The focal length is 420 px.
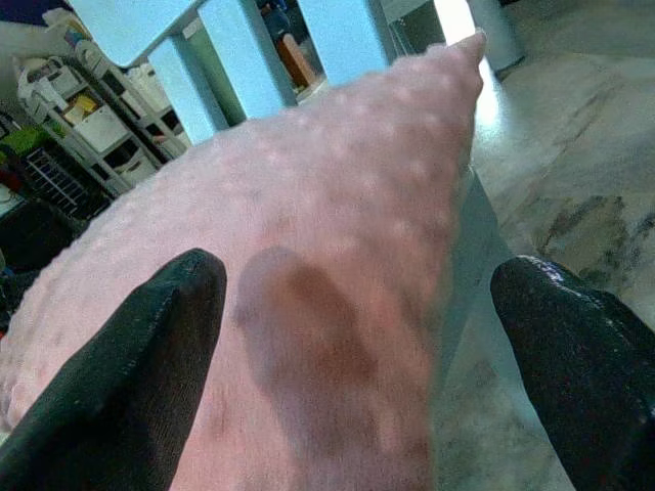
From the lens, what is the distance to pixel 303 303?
12.4 cm

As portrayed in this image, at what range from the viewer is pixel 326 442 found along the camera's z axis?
3.98 inches

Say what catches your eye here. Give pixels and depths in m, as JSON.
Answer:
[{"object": "pillow", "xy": [338, 308], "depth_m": 0.123}]

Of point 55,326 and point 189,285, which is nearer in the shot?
point 189,285

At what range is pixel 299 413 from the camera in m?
0.105

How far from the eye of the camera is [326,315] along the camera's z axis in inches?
4.79

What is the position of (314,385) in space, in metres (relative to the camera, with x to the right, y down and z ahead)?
(-0.004, 0.037, 0.109)

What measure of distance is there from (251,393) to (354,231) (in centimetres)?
6.2

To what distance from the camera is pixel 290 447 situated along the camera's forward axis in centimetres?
10.2

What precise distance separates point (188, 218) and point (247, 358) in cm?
10.2

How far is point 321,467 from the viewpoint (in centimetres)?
9.8

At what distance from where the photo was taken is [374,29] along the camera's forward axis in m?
0.257

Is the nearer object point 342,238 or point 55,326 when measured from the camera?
point 342,238

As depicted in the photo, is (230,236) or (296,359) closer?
(296,359)

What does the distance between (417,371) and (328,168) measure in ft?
0.307

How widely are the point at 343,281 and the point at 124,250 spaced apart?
14.0 cm

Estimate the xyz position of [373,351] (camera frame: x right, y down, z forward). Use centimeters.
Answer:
(1.2, 3.0, 11.6)

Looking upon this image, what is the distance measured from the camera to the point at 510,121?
0.887 metres
